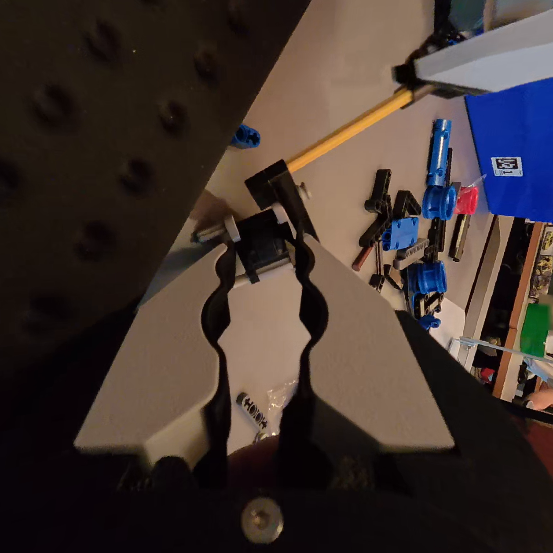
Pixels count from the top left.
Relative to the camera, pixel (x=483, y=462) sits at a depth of 2.4 inches.
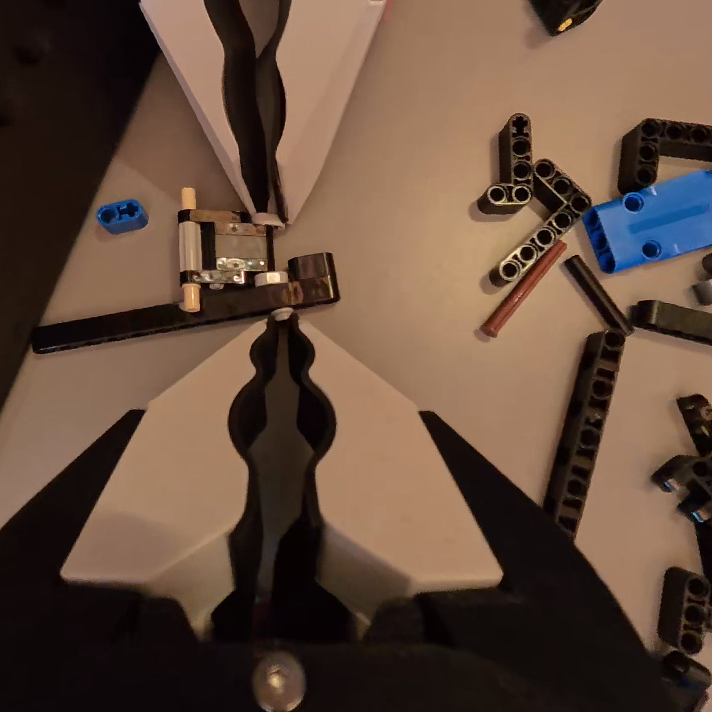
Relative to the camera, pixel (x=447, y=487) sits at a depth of 3.2 inches.
